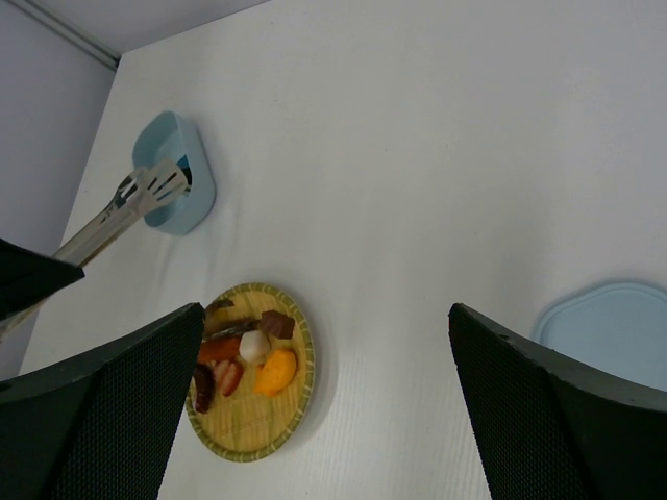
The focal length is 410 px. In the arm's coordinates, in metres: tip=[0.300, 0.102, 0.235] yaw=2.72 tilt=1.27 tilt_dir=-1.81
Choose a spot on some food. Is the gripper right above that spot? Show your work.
Food: pixel (276, 374)
Spot straight below the gripper: (467, 360)
Gap right in the image ≈ -0.174 m
Gap up in the image ≈ -0.007 m
Image right, in the arm's axes = (cos(yaw), sin(yaw)) = (cos(2.72), sin(2.72)) = (-0.912, 0.409)
Image up, in the arm's axes = (-sin(yaw), cos(yaw)) = (-0.409, -0.912)
Move = gap right · image right + gap up · image up = -0.174 · (-0.912, 0.409) + (-0.007) · (-0.409, -0.912) = (0.162, -0.065) m
Goal = tip + move = (0.300, 0.102) + (0.162, -0.065) = (0.462, 0.037) m
Length of the move = √(0.162² + (-0.065)²) = 0.175 m
Lined up (within 0.02 m)? 0.175 ≥ 0.02, so no
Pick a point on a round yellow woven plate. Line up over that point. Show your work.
Round yellow woven plate: pixel (246, 426)
Spot straight below the gripper: (467, 360)
Gap right in the image ≈ -0.223 m
Gap up in the image ≈ -0.055 m
Image right, in the arm's axes = (cos(yaw), sin(yaw)) = (cos(2.72), sin(2.72)) = (-0.912, 0.409)
Image up, in the arm's axes = (-sin(yaw), cos(yaw)) = (-0.409, -0.912)
Move = gap right · image right + gap up · image up = -0.223 · (-0.912, 0.409) + (-0.055) · (-0.409, -0.912) = (0.226, -0.041) m
Goal = tip + move = (0.300, 0.102) + (0.226, -0.041) = (0.526, 0.061) m
Length of the move = √(0.226² + (-0.041)²) = 0.230 m
Lined up before the move (within 0.02 m)? 0.230 ≥ 0.02, so no
